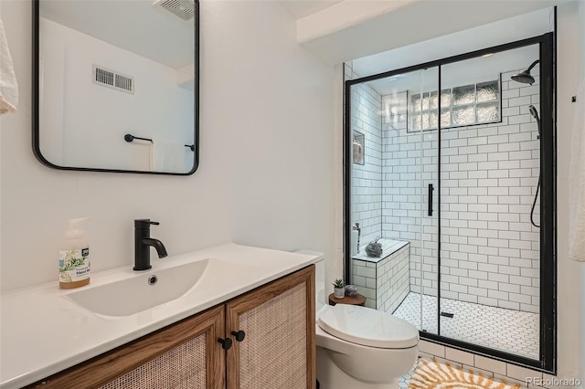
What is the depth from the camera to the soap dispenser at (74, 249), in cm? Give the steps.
Edge pixels: (74, 218), (74, 288)
Actual size parallel to the image plane ~ 19.3 cm
Size in the image = 288 - 218 = 70 px
Focal length ~ 290 px
Depth = focal length * actual size / size in the image = 290 * 19.3 / 70 = 80.0 cm
